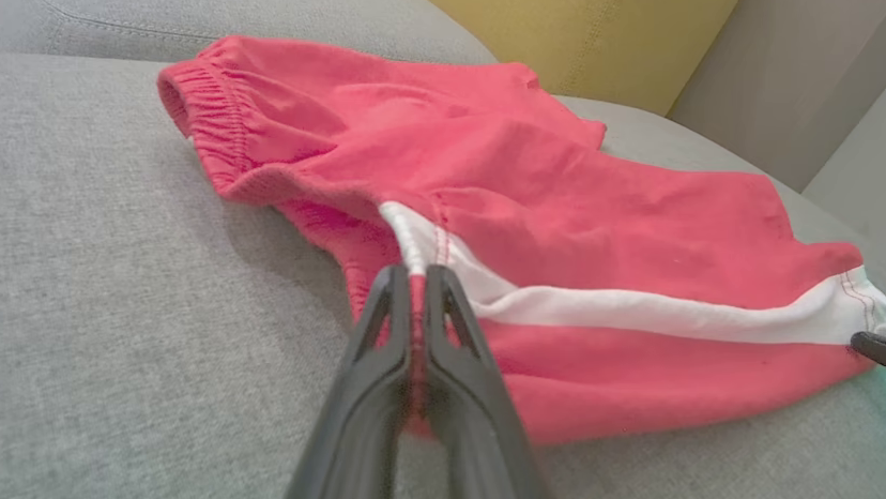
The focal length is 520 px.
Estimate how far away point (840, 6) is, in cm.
70.9
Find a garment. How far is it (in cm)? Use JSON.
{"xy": [673, 320], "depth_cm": 18.3}
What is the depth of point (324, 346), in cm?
15.7
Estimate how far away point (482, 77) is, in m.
0.37
